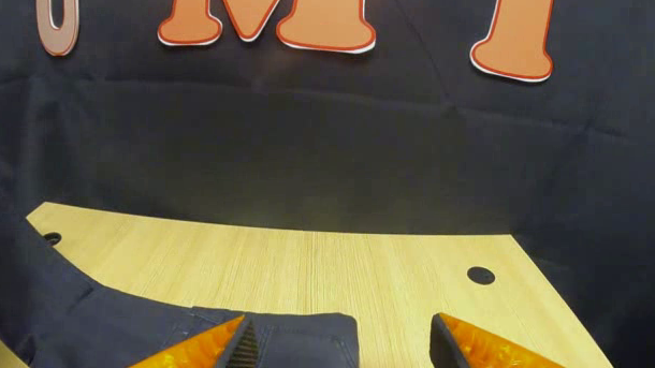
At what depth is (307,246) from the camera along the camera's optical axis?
0.648 meters

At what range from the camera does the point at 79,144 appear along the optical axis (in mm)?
608

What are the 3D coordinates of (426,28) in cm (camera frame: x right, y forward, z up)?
(15.0, 46.2, 26.9)

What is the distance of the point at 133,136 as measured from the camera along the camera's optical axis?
594 mm

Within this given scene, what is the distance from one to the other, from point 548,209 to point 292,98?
1.989 ft

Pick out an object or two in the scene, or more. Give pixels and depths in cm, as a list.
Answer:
- wooden table (338, 278): 56.3 cm

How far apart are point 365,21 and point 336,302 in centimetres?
48.4

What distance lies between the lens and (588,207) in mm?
615

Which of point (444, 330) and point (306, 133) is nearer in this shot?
point (444, 330)

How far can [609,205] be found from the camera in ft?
1.923

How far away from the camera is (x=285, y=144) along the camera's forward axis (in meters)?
0.590

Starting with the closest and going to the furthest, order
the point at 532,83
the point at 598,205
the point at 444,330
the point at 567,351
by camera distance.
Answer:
1. the point at 444,330
2. the point at 567,351
3. the point at 532,83
4. the point at 598,205

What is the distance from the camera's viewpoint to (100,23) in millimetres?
466

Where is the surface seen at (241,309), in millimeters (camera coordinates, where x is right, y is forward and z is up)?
(-131, 478, -214)

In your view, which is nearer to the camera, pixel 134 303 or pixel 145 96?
pixel 134 303

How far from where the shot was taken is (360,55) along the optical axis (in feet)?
1.617

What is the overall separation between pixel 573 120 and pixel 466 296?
429 millimetres

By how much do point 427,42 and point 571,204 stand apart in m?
0.522
